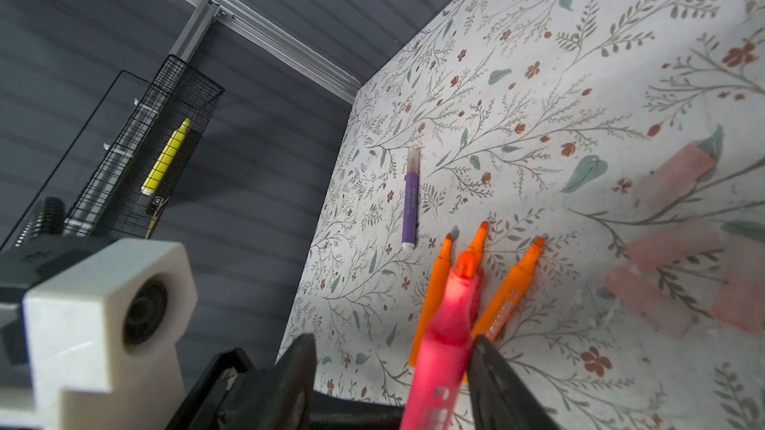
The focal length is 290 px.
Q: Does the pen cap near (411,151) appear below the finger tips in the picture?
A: no
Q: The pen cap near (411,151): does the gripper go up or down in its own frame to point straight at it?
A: down
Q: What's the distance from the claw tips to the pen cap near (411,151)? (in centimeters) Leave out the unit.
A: 32.9
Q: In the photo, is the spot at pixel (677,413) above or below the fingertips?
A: below
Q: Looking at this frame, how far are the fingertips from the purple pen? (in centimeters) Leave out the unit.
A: 28.5
